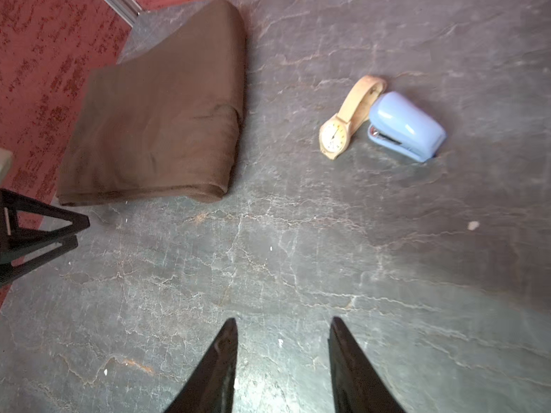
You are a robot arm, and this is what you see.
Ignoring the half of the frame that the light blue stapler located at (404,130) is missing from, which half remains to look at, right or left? Right.
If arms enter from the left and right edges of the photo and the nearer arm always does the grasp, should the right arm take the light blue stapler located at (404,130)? Yes.
